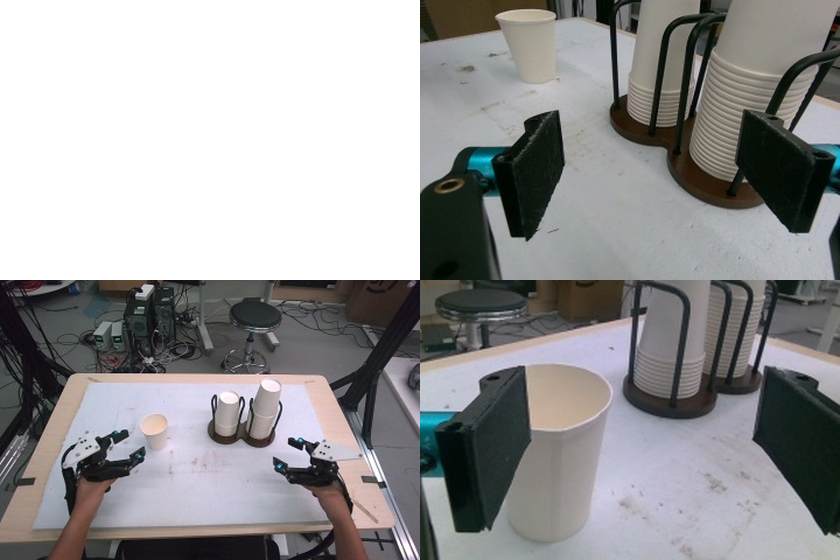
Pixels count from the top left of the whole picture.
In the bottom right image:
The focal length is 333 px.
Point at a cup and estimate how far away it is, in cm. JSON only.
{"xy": [558, 448], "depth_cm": 16.2}
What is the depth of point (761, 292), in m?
0.381
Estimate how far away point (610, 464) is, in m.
0.272
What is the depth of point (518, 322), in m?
2.681
